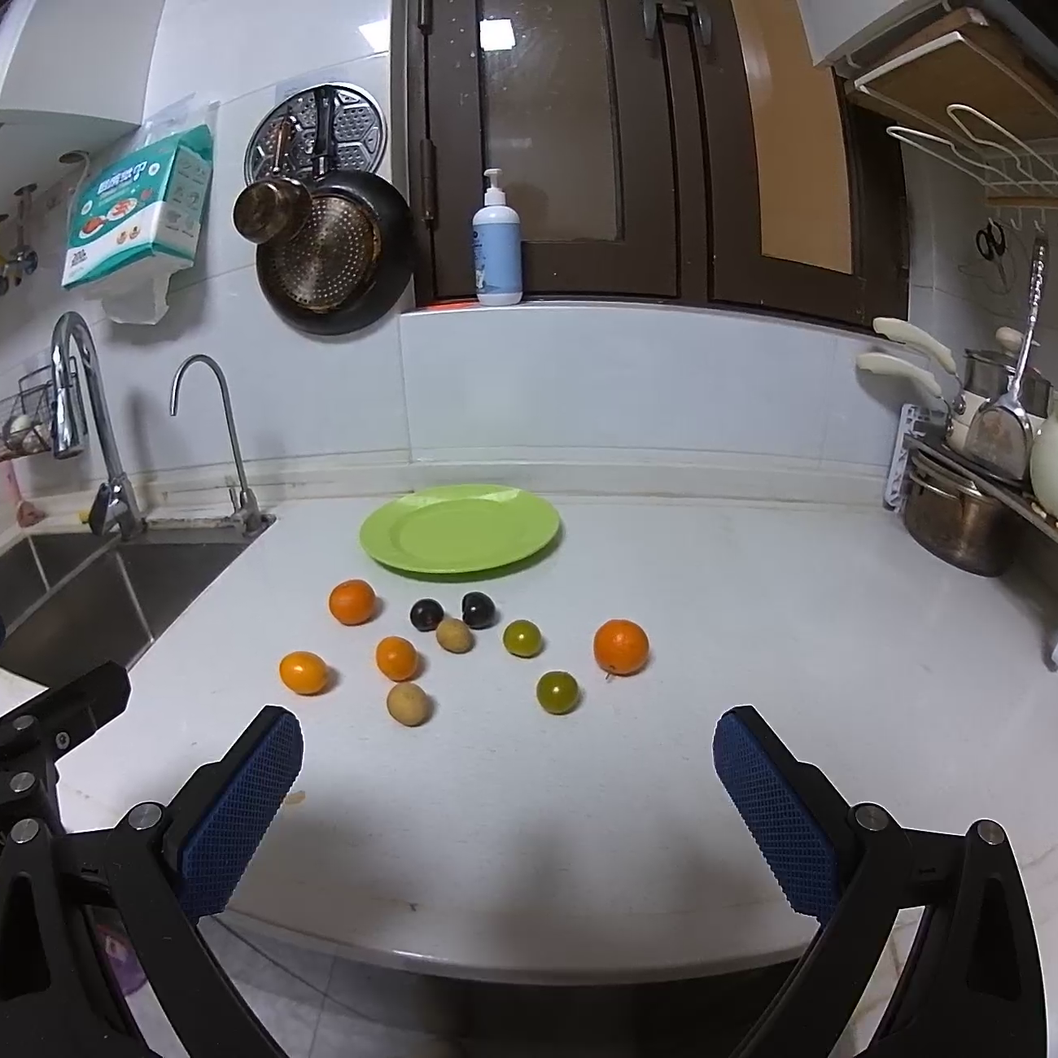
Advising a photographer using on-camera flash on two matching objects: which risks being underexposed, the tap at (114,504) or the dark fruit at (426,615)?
The tap.
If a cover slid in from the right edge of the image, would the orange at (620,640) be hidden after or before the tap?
Before.
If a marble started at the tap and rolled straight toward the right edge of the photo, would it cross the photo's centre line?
Yes.
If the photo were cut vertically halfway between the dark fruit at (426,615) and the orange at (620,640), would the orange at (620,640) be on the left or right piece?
Right.
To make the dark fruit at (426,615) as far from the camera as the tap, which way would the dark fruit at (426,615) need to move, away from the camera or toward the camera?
Away from the camera.
